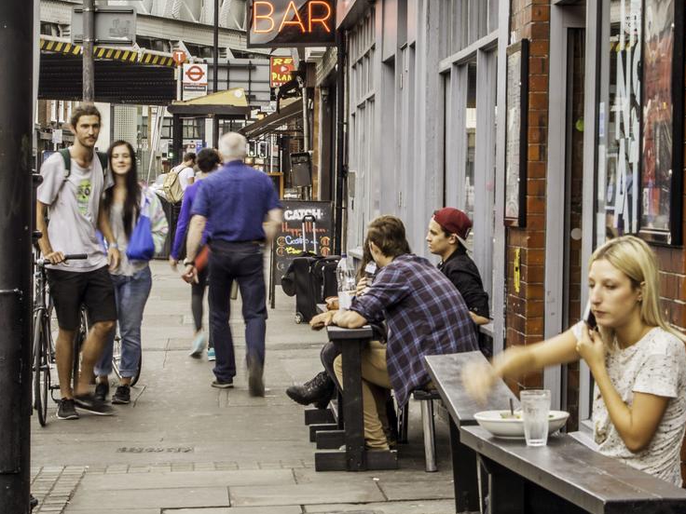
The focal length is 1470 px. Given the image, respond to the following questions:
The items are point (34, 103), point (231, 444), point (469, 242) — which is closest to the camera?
point (34, 103)

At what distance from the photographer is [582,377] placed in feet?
22.8

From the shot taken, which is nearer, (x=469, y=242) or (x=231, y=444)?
(x=231, y=444)

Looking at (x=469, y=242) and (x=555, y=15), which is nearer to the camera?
(x=555, y=15)

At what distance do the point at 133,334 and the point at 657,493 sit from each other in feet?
25.7

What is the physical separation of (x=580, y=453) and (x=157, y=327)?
41.9 ft

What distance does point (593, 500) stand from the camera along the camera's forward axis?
3149mm

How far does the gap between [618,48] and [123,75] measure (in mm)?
40411

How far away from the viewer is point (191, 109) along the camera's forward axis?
85.5 feet

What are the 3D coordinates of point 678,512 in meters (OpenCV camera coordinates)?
(0.71, 0.55, 3.10)

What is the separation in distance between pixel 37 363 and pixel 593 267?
5921 mm

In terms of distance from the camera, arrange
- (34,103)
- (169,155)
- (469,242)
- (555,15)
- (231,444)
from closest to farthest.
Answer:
(34,103) < (555,15) < (231,444) < (469,242) < (169,155)

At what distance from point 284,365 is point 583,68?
602 centimetres

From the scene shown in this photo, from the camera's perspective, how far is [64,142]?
215ft

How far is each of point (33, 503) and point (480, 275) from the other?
13.4 ft

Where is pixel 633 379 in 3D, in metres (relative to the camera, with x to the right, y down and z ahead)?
(0.84, 0.36, 4.24)

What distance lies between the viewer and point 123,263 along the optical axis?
10.5 m

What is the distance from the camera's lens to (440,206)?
12043mm

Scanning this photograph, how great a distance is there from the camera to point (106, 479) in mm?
7832

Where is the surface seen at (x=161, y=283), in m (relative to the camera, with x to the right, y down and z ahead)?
(-2.88, 0.42, 23.50)

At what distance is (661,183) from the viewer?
199 inches

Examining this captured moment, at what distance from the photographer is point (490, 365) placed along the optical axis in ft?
14.9

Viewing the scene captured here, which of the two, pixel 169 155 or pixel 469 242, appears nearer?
pixel 469 242
